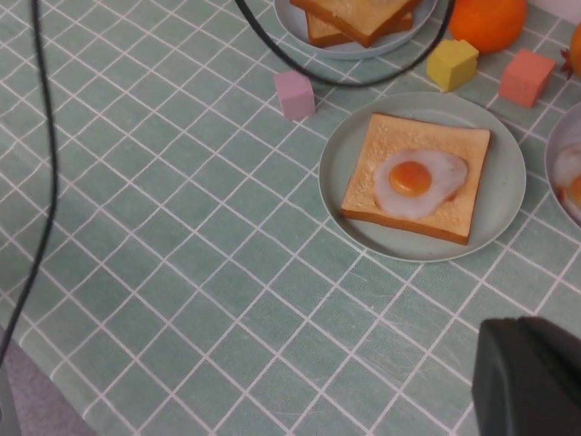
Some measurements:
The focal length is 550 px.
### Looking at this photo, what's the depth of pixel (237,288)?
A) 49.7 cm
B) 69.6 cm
A

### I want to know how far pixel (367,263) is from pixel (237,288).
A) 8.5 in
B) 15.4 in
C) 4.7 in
C

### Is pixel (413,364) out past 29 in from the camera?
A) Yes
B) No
B

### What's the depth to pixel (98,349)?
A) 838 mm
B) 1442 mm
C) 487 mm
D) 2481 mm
C

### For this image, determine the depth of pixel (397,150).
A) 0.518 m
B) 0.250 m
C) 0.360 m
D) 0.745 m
A

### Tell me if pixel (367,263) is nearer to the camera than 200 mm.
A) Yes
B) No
B

